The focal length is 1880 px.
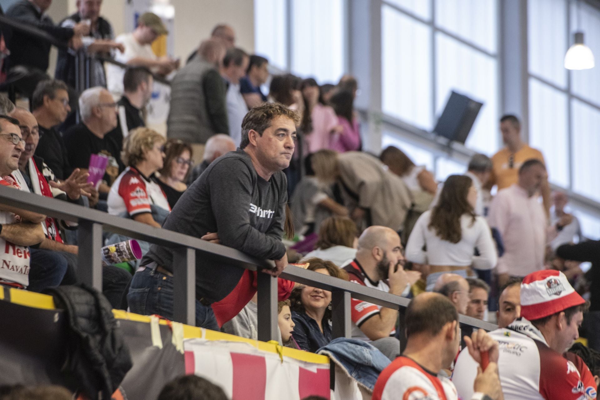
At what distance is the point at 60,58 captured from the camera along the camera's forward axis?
640 inches

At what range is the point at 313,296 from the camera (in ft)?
31.7

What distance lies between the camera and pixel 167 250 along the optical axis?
7.63m

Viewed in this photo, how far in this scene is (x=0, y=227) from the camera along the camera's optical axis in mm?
7086

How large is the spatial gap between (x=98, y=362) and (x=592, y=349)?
19.4 feet

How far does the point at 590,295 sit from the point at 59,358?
27.2 feet

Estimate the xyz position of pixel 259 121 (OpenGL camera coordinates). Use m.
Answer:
(-0.17, 0.33, -7.81)

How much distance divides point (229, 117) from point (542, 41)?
64.5 ft

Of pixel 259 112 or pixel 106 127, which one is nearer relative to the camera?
pixel 259 112

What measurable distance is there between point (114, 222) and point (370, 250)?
4.68 m

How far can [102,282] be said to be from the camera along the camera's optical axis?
30.5 ft

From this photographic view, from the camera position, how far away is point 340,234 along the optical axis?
12.4 metres

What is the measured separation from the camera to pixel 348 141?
20.4 metres

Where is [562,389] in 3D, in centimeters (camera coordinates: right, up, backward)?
(110, -79, -789)

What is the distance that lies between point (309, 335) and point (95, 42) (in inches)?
290

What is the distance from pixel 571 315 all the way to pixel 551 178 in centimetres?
2739

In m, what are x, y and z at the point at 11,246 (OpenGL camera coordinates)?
(-1.11, -0.18, -7.27)

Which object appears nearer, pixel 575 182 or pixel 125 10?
pixel 125 10

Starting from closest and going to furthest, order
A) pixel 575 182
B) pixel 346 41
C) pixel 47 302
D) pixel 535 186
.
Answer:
pixel 47 302
pixel 535 186
pixel 346 41
pixel 575 182

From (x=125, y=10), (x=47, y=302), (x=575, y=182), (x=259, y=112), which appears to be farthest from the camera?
(x=575, y=182)

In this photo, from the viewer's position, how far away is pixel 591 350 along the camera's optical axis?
10.6 metres

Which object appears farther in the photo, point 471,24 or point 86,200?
point 471,24

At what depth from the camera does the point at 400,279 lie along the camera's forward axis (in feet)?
35.7
